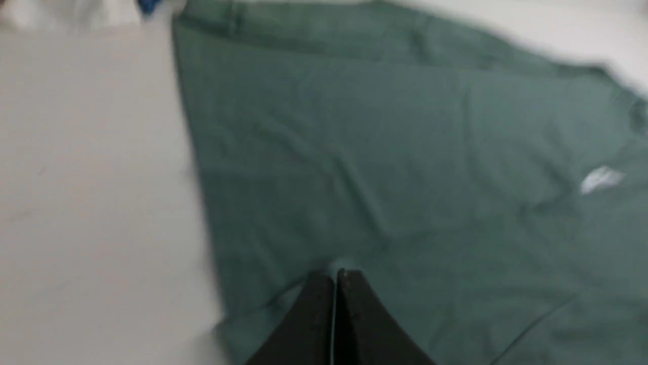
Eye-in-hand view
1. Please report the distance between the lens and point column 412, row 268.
16.1 in
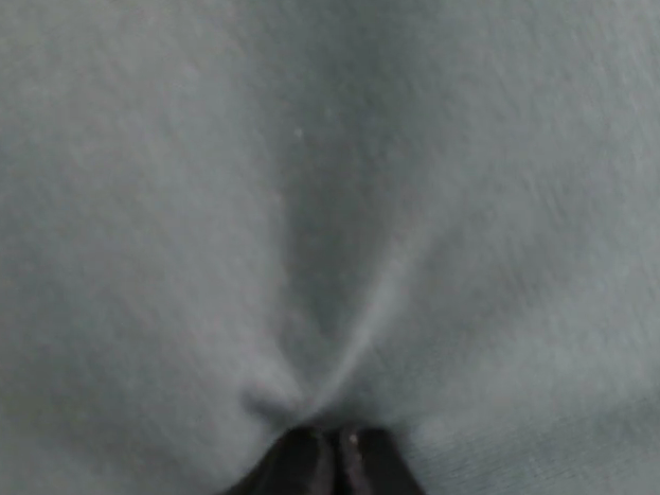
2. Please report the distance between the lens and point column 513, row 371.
4.4 in
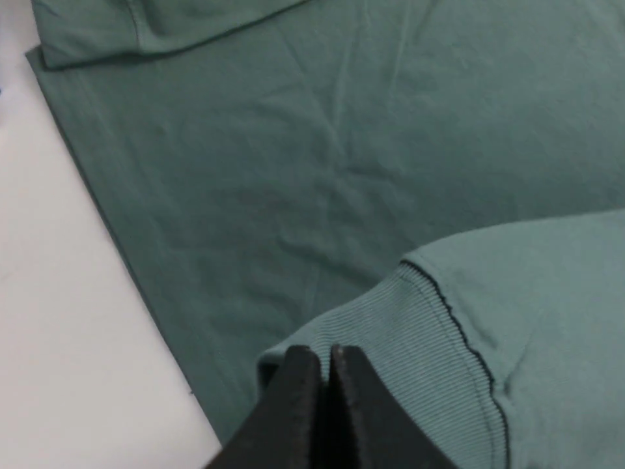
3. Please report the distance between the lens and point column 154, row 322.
12.7 in
